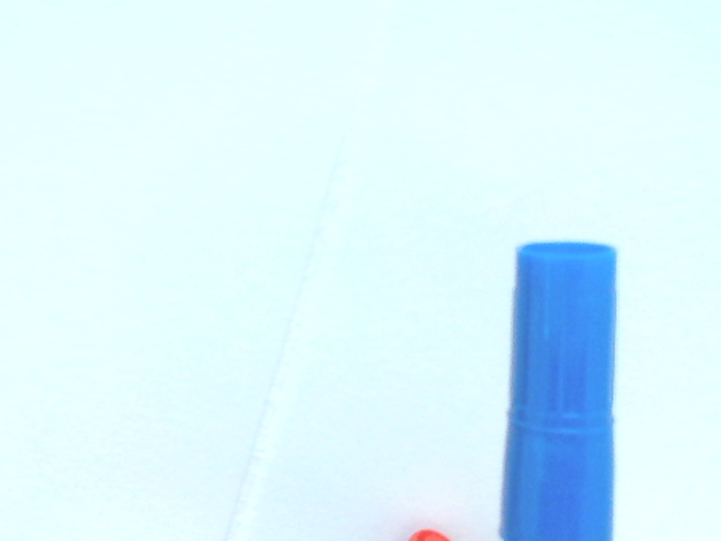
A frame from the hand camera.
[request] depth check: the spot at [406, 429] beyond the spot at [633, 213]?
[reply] yes
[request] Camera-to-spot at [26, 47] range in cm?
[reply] 21.0 centimeters
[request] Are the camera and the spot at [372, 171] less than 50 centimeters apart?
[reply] yes
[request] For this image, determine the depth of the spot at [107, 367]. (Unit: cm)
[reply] 25.6 centimeters
